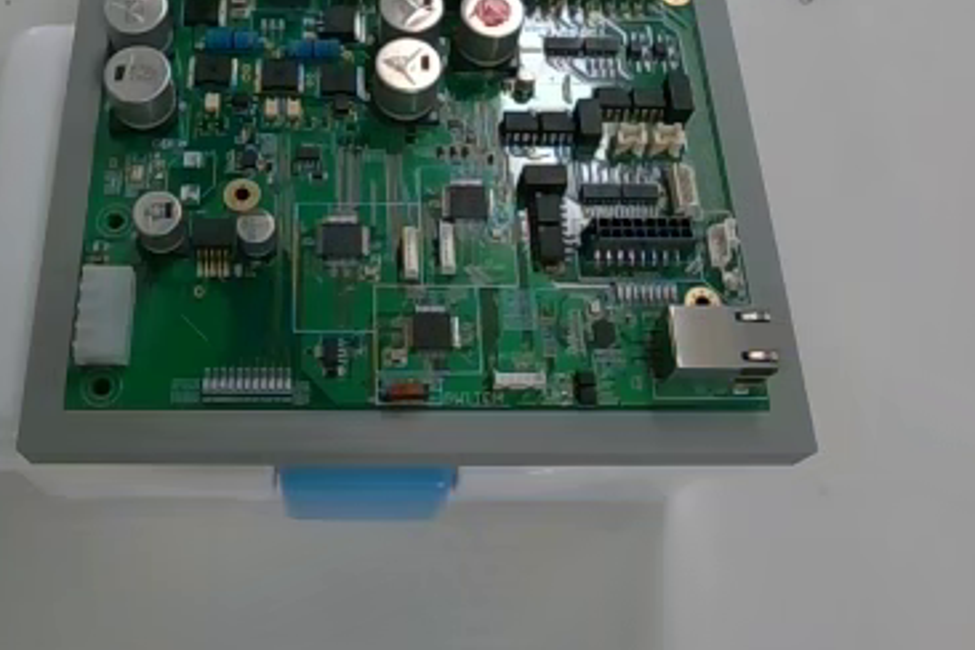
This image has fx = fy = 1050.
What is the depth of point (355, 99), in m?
0.293
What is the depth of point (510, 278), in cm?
26.9
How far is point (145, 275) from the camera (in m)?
0.267
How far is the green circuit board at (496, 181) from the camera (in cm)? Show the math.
Actual size ≈ 17.0 cm
Endpoints: (91, 181), (725, 181)
Size in pixels = 725 - 91 = 634 px
Distance from the camera = focal length * actual size / size in pixels = 1050 * 17.0 / 634 = 28.2 cm
